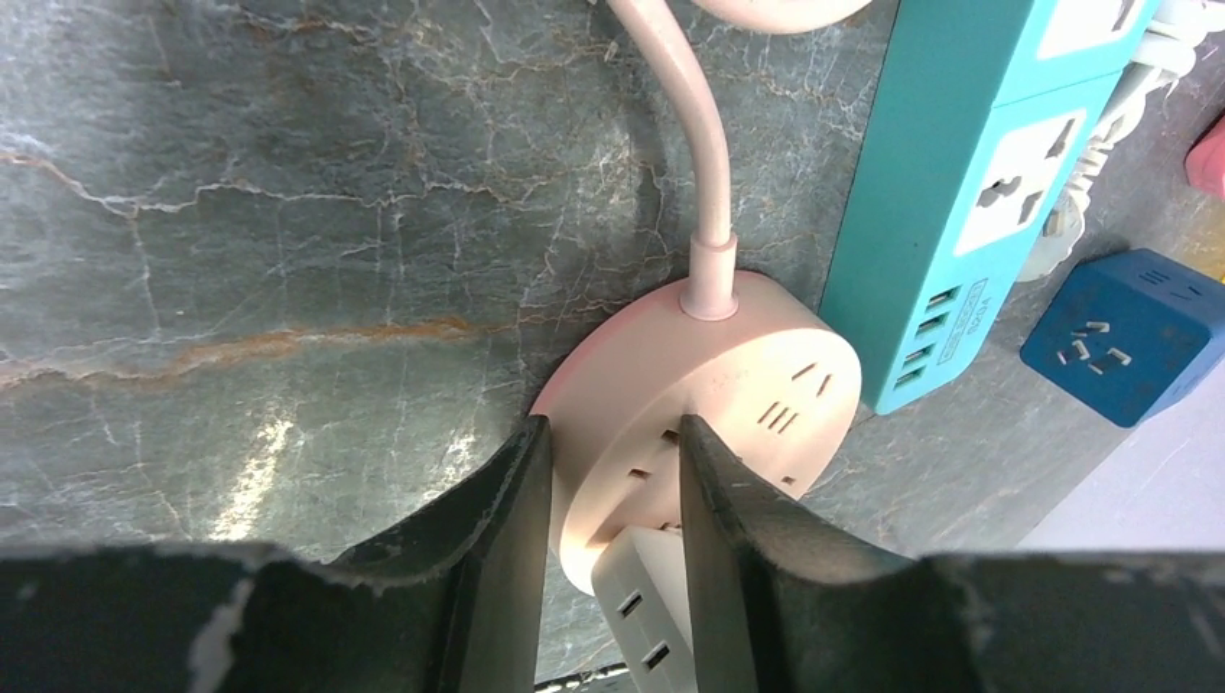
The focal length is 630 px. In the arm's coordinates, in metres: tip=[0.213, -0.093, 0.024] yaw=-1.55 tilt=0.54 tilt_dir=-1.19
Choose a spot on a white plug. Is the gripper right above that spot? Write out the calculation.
White plug: pixel (640, 583)
Going straight down, the gripper lands at: (614, 426)
Gap right in the picture ~ -0.007 m, ignoring height (the point only appears right of the landing spot because of the viewpoint)
Gap up in the picture ~ -0.024 m
Picture right, in the arm's axes = (cos(yaw), sin(yaw)) = (cos(-1.55), sin(-1.55)) = (0.021, -1.000)
Picture up, in the arm's axes = (-sin(yaw), cos(yaw)) = (1.000, 0.021)
Move = gap right * picture right + gap up * picture up = -0.007 * (0.021, -1.000) + (-0.024) * (1.000, 0.021) = (-0.024, 0.006) m
Target = tip + move = (0.213, -0.093) + (-0.024, 0.006) = (0.189, -0.087) m
Distance to move = sqrt((-0.024)**2 + 0.006**2) = 0.025 m
Lined up (within 0.02 m)? 0.025 >= 0.02, so no
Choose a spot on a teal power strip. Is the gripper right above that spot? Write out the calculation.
Teal power strip: pixel (1001, 71)
Going straight down, the gripper lands at: (614, 426)
Gap right in the picture ~ 0.086 m
Gap up in the picture ~ 0.071 m
Picture right, in the arm's axes = (cos(yaw), sin(yaw)) = (cos(-1.55), sin(-1.55)) = (0.021, -1.000)
Picture up, in the arm's axes = (-sin(yaw), cos(yaw)) = (1.000, 0.021)
Move = gap right * picture right + gap up * picture up = 0.086 * (0.021, -1.000) + 0.071 * (1.000, 0.021) = (0.073, -0.085) m
Target = tip + move = (0.213, -0.093) + (0.073, -0.085) = (0.286, -0.178) m
Distance to move = sqrt(0.073**2 + (-0.085)**2) = 0.112 m
Lined up (within 0.02 m)? 0.112 >= 0.02, so no
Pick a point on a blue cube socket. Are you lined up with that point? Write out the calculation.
Blue cube socket: pixel (1124, 345)
Going straight down, the gripper lands at: (614, 426)
Gap right in the picture ~ 0.257 m
Gap up in the picture ~ -0.070 m, ignoring height (the point only appears above the landing spot because of the viewpoint)
Picture right, in the arm's axes = (cos(yaw), sin(yaw)) = (cos(-1.55), sin(-1.55)) = (0.021, -1.000)
Picture up, in the arm's axes = (-sin(yaw), cos(yaw)) = (1.000, 0.021)
Move = gap right * picture right + gap up * picture up = 0.257 * (0.021, -1.000) + (-0.070) * (1.000, 0.021) = (-0.065, -0.258) m
Target = tip + move = (0.213, -0.093) + (-0.065, -0.258) = (0.148, -0.351) m
Distance to move = sqrt((-0.065)**2 + (-0.258)**2) = 0.266 m
Lined up (within 0.02 m)? 0.266 >= 0.02, so no
